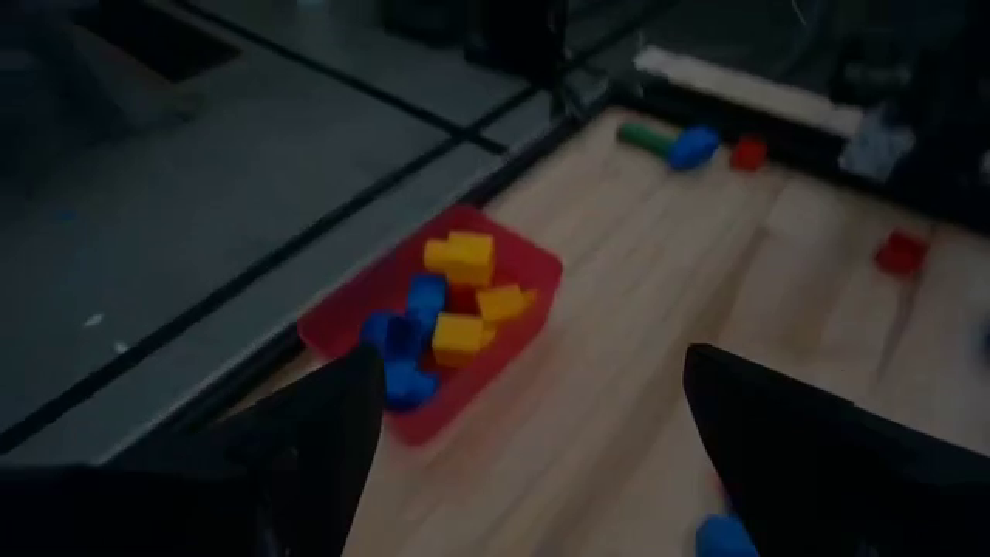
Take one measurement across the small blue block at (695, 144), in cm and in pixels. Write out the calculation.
True size ≈ 6.7 cm
Edges: (673, 167), (712, 129)
Size in pixels = √((712 − 673)² + (167 − 129)²) = 54 px
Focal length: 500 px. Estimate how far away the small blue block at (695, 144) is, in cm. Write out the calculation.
Depth = focal length × true size / size in pixels = 500 × 6.7 / 54 = 62.0 cm
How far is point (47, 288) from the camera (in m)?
1.67
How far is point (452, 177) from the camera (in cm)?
203.9
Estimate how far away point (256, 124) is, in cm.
234.1
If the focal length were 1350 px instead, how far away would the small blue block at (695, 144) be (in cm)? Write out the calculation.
Depth = focal length × true size / size in pixels = 1350 × 6.7 / 54 = 167.5 cm
